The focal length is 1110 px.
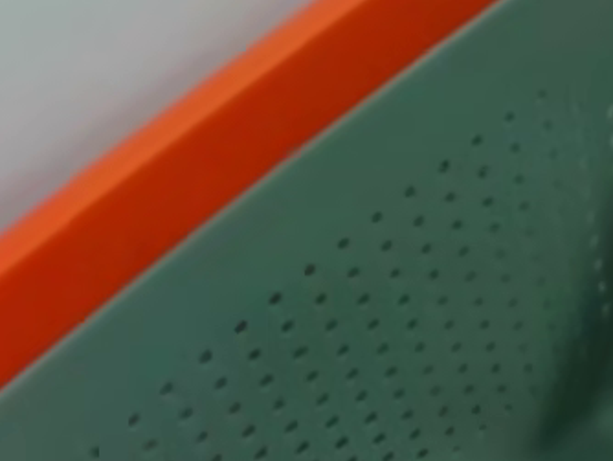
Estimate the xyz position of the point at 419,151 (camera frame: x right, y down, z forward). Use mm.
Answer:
(25, -17, 247)

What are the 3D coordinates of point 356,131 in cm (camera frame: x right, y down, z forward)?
(1.0, -2.1, 23.2)

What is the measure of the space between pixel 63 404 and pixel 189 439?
0.04m

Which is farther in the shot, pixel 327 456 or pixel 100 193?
pixel 327 456

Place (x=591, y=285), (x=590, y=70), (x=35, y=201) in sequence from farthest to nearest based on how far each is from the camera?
(x=591, y=285) > (x=590, y=70) > (x=35, y=201)

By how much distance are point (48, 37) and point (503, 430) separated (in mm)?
186

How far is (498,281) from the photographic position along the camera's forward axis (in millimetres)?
291

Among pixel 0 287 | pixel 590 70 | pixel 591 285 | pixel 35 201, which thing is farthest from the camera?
pixel 591 285

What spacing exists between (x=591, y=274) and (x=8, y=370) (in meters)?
0.17

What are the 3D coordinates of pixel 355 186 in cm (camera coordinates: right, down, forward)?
(1.0, -0.9, 24.0)

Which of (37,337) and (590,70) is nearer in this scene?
(37,337)

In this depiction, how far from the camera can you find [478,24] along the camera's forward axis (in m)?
0.24

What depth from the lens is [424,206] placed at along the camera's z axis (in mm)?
258

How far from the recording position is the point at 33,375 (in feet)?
0.69

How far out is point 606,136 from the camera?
28.7 cm

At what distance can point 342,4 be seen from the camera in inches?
8.65

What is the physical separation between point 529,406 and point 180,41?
16.4 cm

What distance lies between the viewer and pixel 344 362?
0.27 m

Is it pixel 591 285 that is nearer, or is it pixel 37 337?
pixel 37 337

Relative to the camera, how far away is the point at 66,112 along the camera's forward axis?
0.22m

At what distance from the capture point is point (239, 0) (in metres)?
0.23

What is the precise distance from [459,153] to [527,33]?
30 millimetres
